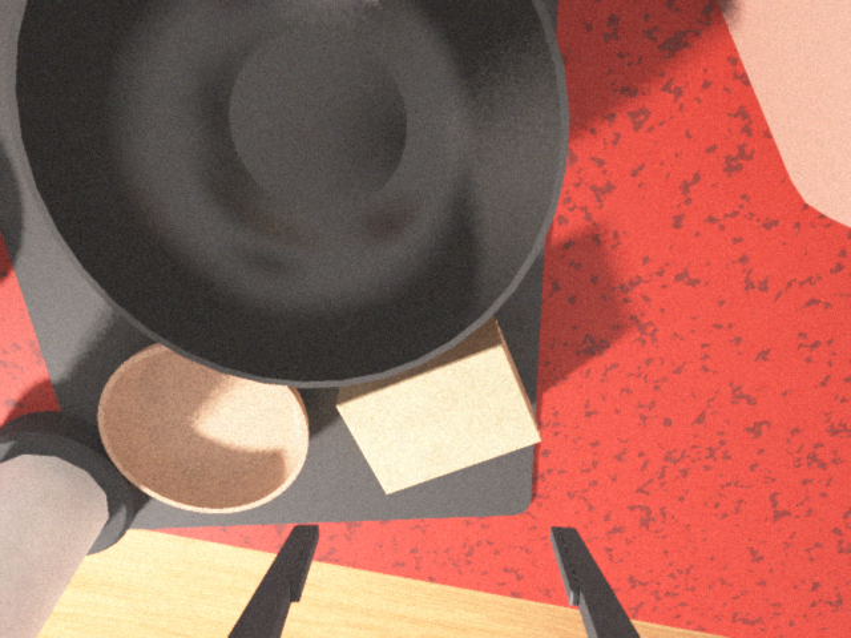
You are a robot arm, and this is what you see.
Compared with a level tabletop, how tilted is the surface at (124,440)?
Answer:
72 degrees
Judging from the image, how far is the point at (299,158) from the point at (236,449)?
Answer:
17 centimeters
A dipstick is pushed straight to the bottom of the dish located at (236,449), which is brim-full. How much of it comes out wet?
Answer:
2 centimeters
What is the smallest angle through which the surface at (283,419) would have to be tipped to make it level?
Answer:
0 degrees
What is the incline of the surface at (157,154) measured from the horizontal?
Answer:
45 degrees
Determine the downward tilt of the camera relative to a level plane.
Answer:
64 degrees
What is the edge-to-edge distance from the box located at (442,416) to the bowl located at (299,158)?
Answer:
3 centimeters
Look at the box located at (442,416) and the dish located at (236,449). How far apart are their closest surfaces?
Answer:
2 centimeters
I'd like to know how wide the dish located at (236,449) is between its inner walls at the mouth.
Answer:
10 centimeters
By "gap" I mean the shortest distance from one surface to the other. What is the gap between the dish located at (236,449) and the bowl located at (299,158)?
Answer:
3 centimeters
